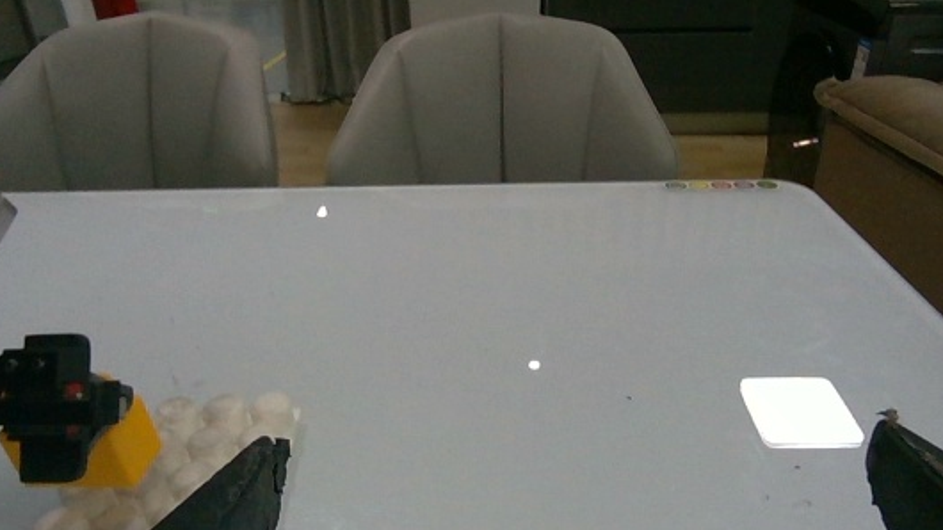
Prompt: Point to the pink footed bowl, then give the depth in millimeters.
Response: Not found.

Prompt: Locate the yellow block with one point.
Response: (111, 447)

